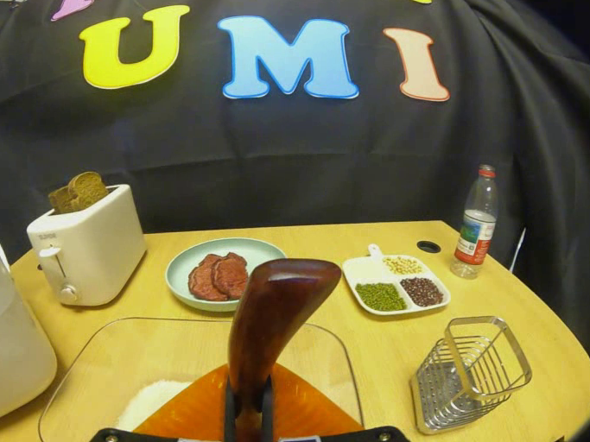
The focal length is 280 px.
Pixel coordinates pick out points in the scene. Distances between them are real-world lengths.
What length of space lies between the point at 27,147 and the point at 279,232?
84.5 centimetres

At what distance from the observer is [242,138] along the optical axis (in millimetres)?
686

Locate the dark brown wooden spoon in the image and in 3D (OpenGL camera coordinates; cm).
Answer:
(271, 321), at (-0.7, -3.7, -8.4)

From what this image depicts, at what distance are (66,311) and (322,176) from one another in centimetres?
69.1

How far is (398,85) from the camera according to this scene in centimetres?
68.7

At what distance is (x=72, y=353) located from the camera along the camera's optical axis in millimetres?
231

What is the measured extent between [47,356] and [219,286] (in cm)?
27.0

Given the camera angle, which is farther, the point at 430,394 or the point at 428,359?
the point at 428,359

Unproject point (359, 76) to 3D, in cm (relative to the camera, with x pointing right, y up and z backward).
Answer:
(20.1, 46.3, -67.0)

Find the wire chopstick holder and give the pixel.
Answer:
(468, 373)

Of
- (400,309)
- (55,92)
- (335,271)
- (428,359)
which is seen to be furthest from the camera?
(55,92)

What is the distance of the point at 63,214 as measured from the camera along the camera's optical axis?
0.965ft

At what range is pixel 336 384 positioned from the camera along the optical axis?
243mm

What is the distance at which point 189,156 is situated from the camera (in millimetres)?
675

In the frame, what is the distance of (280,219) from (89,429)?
69.6 cm

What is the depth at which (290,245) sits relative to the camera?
1.849ft

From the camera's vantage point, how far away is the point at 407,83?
2.243ft

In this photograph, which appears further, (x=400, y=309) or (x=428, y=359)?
(x=400, y=309)

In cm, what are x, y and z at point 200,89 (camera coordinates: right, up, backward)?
(-22.7, 40.2, -62.4)
